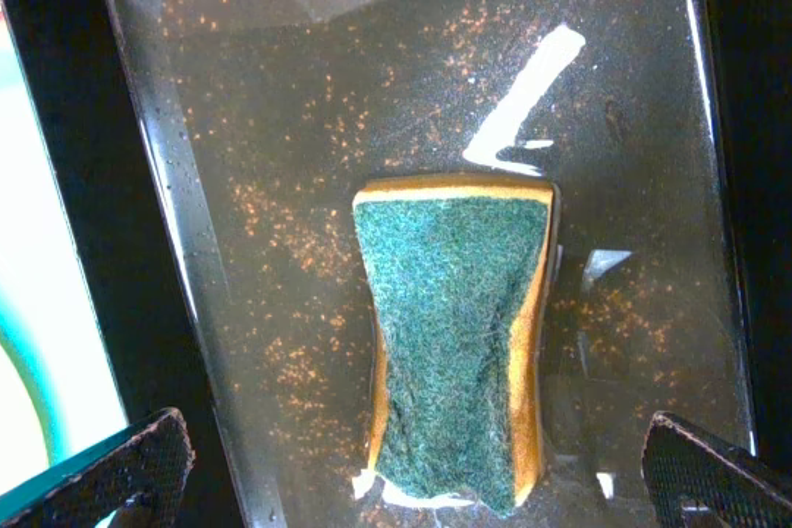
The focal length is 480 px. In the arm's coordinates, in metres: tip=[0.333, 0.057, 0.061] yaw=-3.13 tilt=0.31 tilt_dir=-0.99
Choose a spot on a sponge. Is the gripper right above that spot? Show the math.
Sponge: pixel (453, 345)
Spot straight below the gripper: (435, 369)
Gap right in the picture ≈ 0.005 m
Gap up in the picture ≈ 0.008 m
Picture right, in the arm's axes = (cos(yaw), sin(yaw)) = (cos(-3.13), sin(-3.13)) = (-1.000, -0.012)
Picture up, in the arm's axes = (-sin(yaw), cos(yaw)) = (0.012, -1.000)
Move = gap right × picture right + gap up × picture up = 0.005 × (-1.000, -0.012) + 0.008 × (0.012, -1.000) = (-0.005, -0.008) m
Target = tip + move = (0.333, 0.057) + (-0.005, -0.008) = (0.328, 0.049) m
Distance to move = √((-0.005)² + (-0.008)²) = 0.009 m
Lined up (within 0.02 m)? 0.009 < 0.02, so yes
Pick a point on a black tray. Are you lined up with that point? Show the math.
Black tray: pixel (748, 220)
Spot straight below the gripper: (435, 369)
Gap right in the picture ≈ 0.082 m
Gap up in the picture ≈ 0.040 m
Picture right, in the arm's axes = (cos(yaw), sin(yaw)) = (cos(-3.13), sin(-3.13)) = (-1.000, -0.012)
Picture up, in the arm's axes = (-sin(yaw), cos(yaw)) = (0.012, -1.000)
Move = gap right × picture right + gap up × picture up = 0.082 × (-1.000, -0.012) + 0.040 × (0.012, -1.000) = (-0.082, -0.041) m
Target = tip + move = (0.333, 0.057) + (-0.082, -0.041) = (0.251, 0.016) m
Distance to move = √((-0.082)² + (-0.041)²) = 0.092 m
Lined up (within 0.02 m)? 0.092 ≥ 0.02, so no
